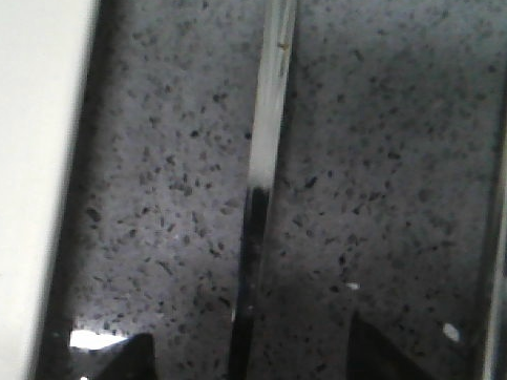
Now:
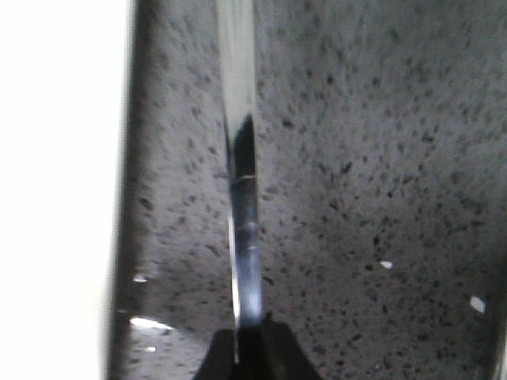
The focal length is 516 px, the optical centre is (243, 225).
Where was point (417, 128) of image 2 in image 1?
[383, 144]
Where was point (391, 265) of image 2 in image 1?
[357, 286]
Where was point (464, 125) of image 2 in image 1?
[430, 142]
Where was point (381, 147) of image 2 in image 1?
[347, 162]
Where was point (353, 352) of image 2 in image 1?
out of view
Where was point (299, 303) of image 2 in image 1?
[258, 328]
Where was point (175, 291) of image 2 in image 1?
[119, 312]
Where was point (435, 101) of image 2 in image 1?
[400, 118]
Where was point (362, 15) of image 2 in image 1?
[326, 32]
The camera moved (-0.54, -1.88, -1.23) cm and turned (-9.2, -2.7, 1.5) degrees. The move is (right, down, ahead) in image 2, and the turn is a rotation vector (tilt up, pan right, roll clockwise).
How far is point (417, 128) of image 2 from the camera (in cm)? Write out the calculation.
In image 1: (383, 144)
Lens distortion: small
Without the rotation = (383, 144) rotated by (9.2, 2.7, -1.5) degrees = (412, 50)
Disparity in y = 50 − 128 = -78 px
Pixels from centre = 50 − 225 = -175 px
Depth = (focal length × move down − pixels from centre × move ahead) ÷ disparity = (516 × (-1.88) − (-175) × (-1.23)) ÷ (-78) = (-970.08 − 215.25) ÷ (-78) = -1185.33 ÷ (-78) = 15.2 cm
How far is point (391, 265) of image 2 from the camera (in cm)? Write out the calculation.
In image 1: (357, 286)
Lens distortion: small
Without the rotation = (357, 286) rotated by (9.2, 2.7, -1.5) degrees = (383, 200)
Disparity in y = 200 − 265 = -65 px
Pixels from centre = 200 − 225 = -25 px
Depth = (focal length × move down − pixels from centre × move ahead) ÷ disparity = (516 × (-1.88) − (-25) × (-1.23)) ÷ (-65) = (-970.08 − 30.75) ÷ (-65) = -1000.83 ÷ (-65) = 15.4 cm
